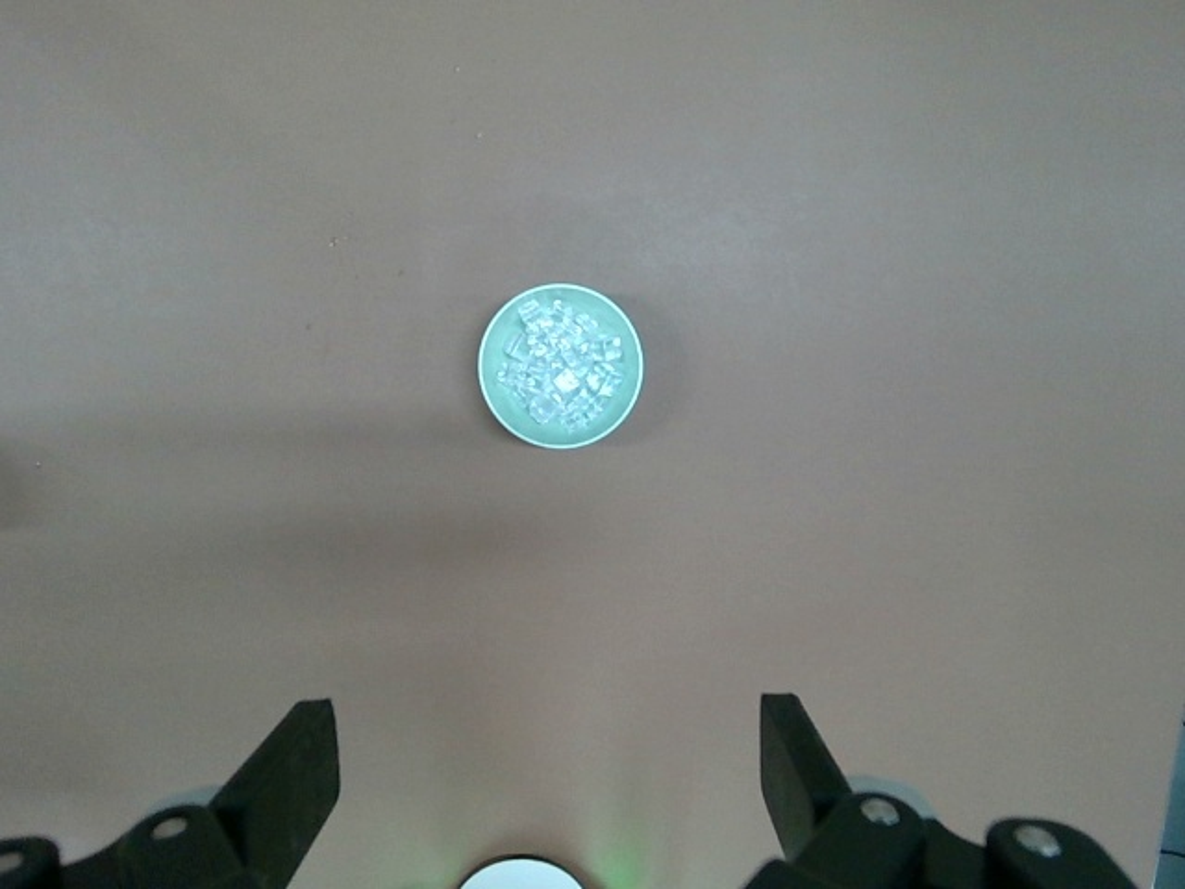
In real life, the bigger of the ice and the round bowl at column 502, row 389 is the round bowl.
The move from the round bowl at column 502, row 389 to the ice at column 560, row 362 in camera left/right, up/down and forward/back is 4.8 centimeters to the right, 2.4 centimeters up and 0.3 centimeters forward.
